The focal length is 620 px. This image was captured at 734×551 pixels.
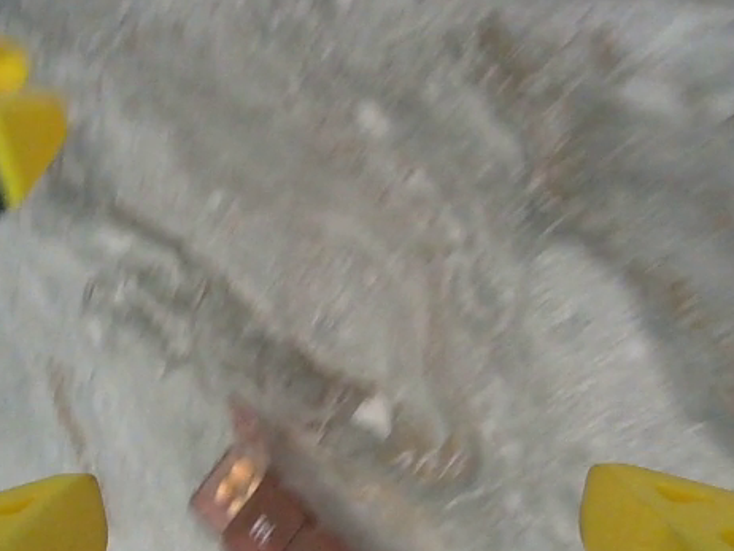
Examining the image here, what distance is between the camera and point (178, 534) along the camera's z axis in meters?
0.330

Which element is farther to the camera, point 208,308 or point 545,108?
point 208,308

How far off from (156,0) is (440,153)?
0.301 metres

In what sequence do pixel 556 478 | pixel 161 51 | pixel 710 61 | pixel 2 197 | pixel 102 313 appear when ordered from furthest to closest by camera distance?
pixel 161 51
pixel 102 313
pixel 710 61
pixel 556 478
pixel 2 197

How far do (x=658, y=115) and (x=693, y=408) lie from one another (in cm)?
15.0

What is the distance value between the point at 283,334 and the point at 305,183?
3.80 inches

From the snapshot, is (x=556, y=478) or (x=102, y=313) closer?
(x=556, y=478)

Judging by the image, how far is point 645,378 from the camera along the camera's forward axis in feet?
0.935

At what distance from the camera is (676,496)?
8.2 centimetres

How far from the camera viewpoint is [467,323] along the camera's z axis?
1.052ft

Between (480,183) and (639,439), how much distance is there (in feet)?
0.495

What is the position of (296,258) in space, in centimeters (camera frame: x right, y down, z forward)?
(-4.2, -1.0, 36.8)

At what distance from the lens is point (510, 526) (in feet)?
0.924

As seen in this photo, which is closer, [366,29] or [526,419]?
[526,419]

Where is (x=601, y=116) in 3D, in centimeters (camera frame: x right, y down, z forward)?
(12.5, -8.5, 33.6)

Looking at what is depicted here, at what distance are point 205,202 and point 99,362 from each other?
12.4 cm

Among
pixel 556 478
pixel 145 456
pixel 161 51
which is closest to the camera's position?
pixel 556 478

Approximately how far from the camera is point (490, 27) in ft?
1.245

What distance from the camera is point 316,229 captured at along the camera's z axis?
37.0 centimetres

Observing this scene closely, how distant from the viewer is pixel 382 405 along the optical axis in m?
0.320

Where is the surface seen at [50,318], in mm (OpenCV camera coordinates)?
(-218, 30, 415)

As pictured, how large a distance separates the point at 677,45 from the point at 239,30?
0.958 feet

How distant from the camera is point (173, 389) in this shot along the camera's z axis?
0.363 metres
